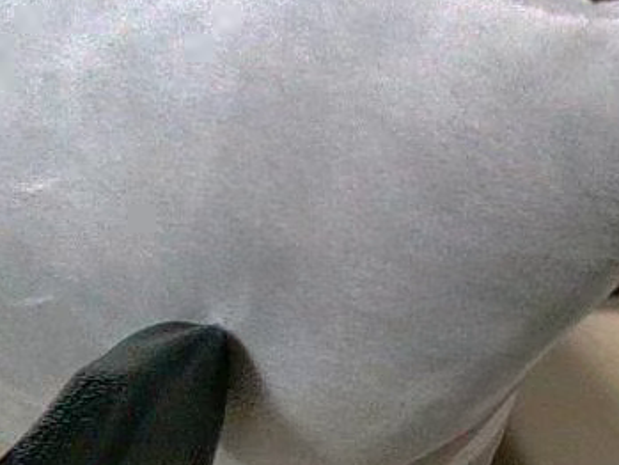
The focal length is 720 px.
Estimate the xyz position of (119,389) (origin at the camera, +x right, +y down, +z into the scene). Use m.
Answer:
(-0.019, 0.016, 0.077)

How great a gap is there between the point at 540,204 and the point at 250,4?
0.144 ft

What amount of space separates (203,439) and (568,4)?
0.213ft

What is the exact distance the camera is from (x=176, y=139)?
0.091m

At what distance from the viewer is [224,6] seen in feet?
0.305

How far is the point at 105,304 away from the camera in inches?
4.20

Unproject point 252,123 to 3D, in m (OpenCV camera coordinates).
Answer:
(-0.006, -0.013, 0.086)

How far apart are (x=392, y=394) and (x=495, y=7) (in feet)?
0.163

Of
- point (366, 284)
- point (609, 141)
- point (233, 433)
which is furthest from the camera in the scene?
point (233, 433)

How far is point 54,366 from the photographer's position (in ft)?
0.402

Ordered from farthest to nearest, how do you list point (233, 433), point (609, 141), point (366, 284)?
1. point (233, 433)
2. point (366, 284)
3. point (609, 141)

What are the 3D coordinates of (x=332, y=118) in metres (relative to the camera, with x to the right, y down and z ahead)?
(0.003, -0.013, 0.082)

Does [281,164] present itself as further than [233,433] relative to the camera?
No

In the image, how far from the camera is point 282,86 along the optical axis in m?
0.086

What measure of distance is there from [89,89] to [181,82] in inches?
0.59

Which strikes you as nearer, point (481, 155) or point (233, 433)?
point (481, 155)

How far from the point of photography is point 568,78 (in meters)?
0.065

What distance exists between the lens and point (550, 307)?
78 mm

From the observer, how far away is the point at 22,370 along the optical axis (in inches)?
5.07

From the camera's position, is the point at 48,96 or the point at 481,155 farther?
the point at 48,96

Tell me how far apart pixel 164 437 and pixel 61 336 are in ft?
0.150

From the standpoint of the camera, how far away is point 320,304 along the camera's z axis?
0.294 ft
